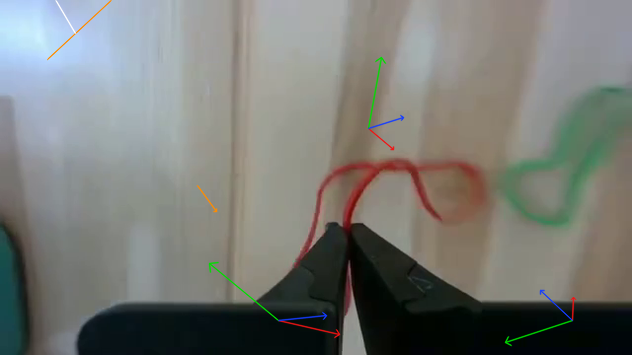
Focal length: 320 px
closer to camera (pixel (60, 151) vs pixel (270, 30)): Pixel (270, 30)
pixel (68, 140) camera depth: 190 millimeters
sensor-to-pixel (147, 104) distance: 177 millimeters
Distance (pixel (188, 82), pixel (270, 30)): 52 millimeters
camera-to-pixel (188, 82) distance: 171 millimeters
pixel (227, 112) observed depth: 171 millimeters
